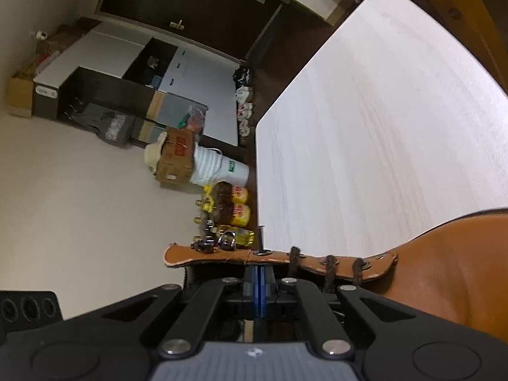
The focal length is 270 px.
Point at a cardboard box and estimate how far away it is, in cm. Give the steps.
Position in the image: (177, 159)
Opposite edges: (161, 152), (193, 161)
Span in the image = √((193 - 161)² + (161 - 152)²) = 33 px
Physical span ≈ 24.2 cm
Distance = focal length × physical span / span in the image = 270 × 24.2 / 33 = 198.0 cm
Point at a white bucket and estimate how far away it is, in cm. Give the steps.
Position in the image: (213, 167)
Opposite edges: (194, 164), (248, 172)
Span in the image = √((248 - 194)² + (172 - 164)²) = 55 px
Physical span ≈ 43.3 cm
Distance = focal length × physical span / span in the image = 270 × 43.3 / 55 = 212.6 cm
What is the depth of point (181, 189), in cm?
208.6
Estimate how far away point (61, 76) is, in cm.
152.4
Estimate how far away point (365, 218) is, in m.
0.240
